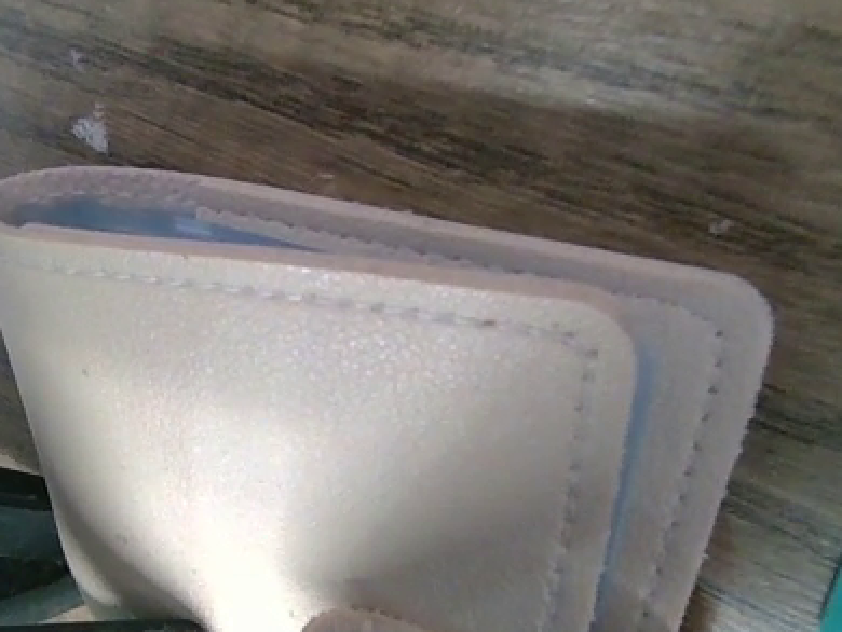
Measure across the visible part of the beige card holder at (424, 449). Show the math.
Actual size ≈ 7.5 cm
Edge pixels: (49, 479), (685, 602)
Size in the image = √((685 − 49)² + (602 − 479)²) = 648 px
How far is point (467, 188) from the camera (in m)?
0.078
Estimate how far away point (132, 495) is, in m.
0.101
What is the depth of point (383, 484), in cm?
8.0
